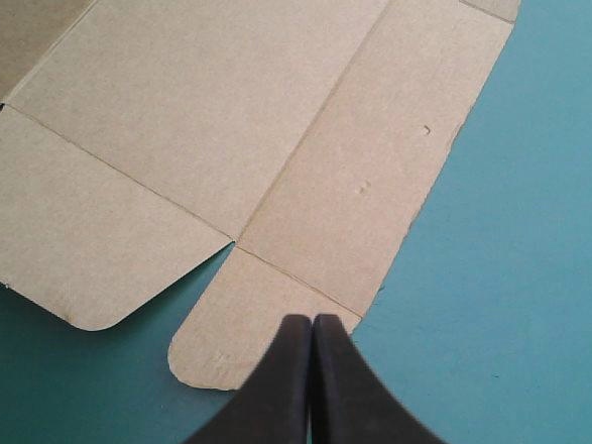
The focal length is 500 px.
Looking at the image, is the box at [237, 151] situated on the gripper's left or right?
Left.

I want to know how far the box at [237, 151] is from the camera. Measure in cm. No need to be exact.
35 centimetres.

